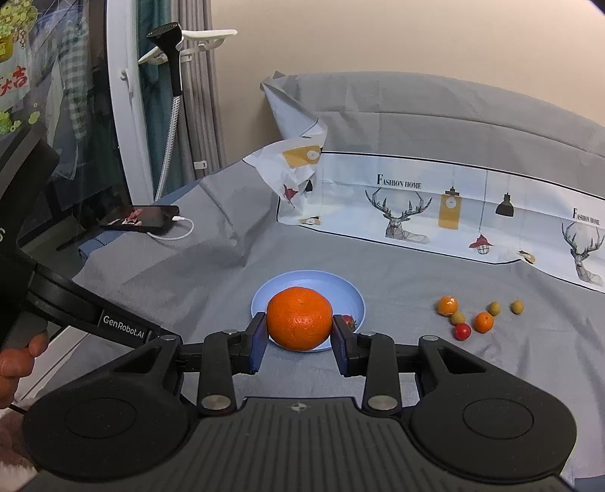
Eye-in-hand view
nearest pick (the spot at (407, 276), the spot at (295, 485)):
The spot at (295, 485)
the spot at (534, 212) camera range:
21.7 inches
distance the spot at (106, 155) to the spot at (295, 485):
70.4 inches
